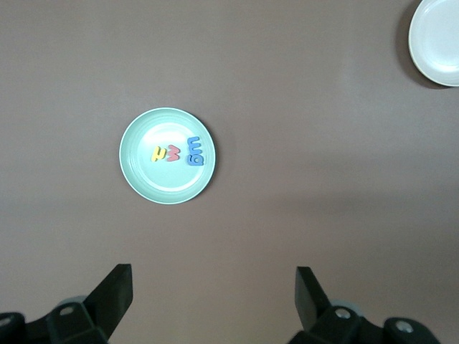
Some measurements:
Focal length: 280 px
1. Measure the width of the green plate at pixel (x=146, y=179) from the image.
Roughly 201 mm.
2. Give me the direct distance from the green plate at pixel (x=146, y=179) to the cream plate at pixel (x=430, y=43).
Roughly 637 mm.
